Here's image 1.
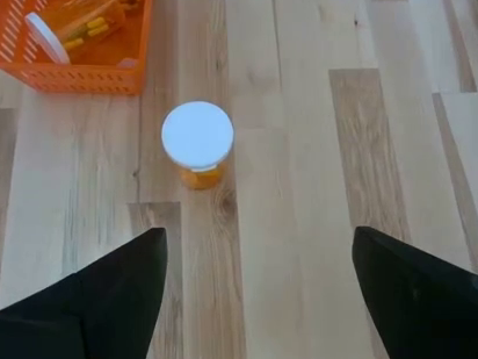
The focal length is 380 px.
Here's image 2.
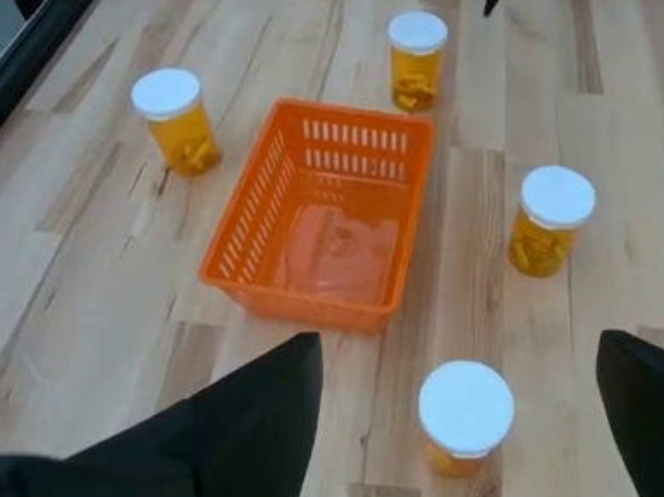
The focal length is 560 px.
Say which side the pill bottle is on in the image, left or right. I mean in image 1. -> left
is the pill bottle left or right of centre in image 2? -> left
